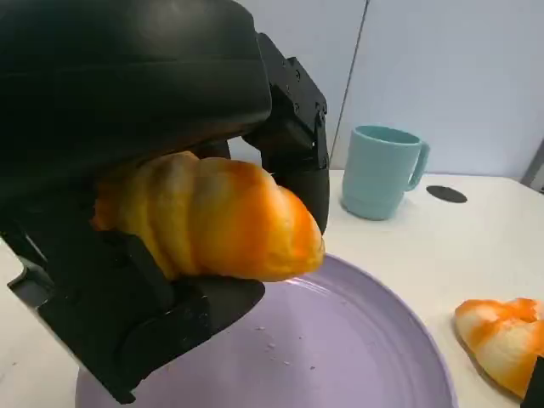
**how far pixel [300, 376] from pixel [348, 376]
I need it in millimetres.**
approx. 30 millimeters

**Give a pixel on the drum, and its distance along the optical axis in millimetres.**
drum not visible

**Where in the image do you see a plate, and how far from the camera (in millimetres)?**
[340, 348], 224 millimeters

